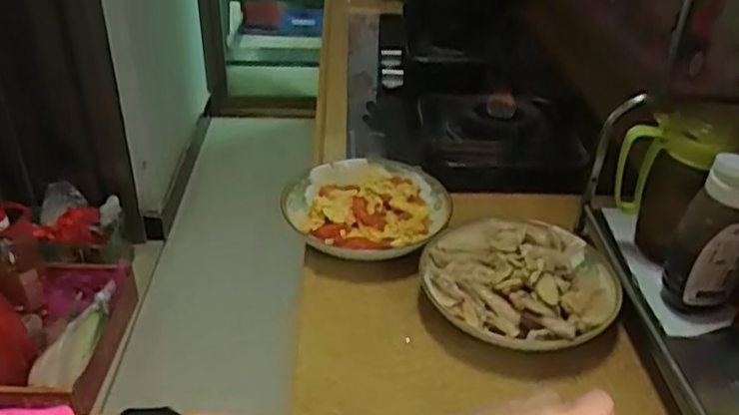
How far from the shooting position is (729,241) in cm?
60.0

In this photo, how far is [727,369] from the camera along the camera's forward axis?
639 mm

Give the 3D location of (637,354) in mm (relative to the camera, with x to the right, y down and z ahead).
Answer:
(257, 141, 640)

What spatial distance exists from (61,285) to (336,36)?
0.977 meters

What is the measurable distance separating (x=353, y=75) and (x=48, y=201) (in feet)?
3.342

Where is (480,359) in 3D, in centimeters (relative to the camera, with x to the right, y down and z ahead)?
(10.5, 14.4, 63.1)

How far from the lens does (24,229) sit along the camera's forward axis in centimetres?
171.7

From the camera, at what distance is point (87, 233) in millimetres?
1743

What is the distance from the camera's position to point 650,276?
27.66 inches

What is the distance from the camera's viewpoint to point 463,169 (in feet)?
2.978

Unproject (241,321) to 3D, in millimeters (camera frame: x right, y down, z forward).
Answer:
(-341, 303, 1769)

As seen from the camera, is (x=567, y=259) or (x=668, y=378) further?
(x=567, y=259)

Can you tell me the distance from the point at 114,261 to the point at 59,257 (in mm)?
174

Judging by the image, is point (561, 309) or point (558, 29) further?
point (558, 29)

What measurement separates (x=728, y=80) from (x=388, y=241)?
1.773 feet

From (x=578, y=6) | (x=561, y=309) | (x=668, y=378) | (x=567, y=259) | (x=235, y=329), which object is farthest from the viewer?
(x=235, y=329)

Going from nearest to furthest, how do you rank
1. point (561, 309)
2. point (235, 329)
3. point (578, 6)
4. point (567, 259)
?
point (561, 309)
point (567, 259)
point (578, 6)
point (235, 329)

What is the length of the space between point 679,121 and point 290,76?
2.153 metres

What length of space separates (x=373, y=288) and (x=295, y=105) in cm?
192.4

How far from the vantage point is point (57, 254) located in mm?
1742

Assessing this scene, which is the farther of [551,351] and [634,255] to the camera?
[634,255]

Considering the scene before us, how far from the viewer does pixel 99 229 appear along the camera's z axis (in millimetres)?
1735

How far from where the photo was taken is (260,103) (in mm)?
2511
